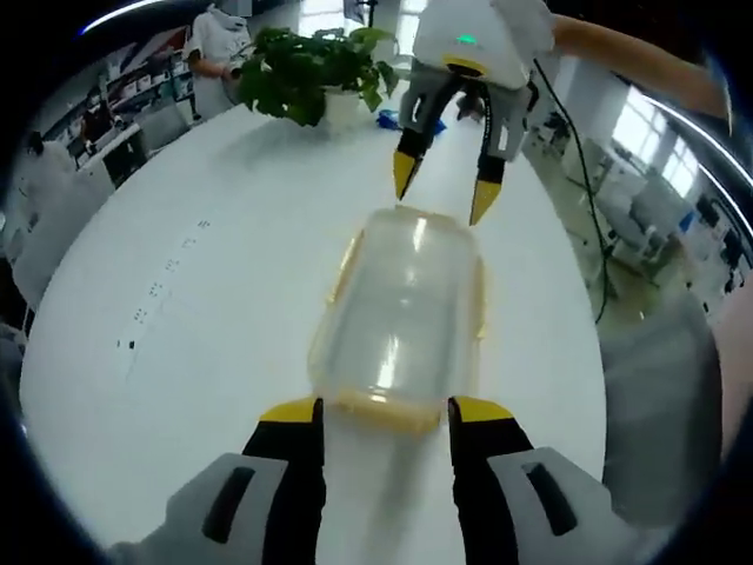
The container at (x=393, y=352) is roughly 160 millimeters across.
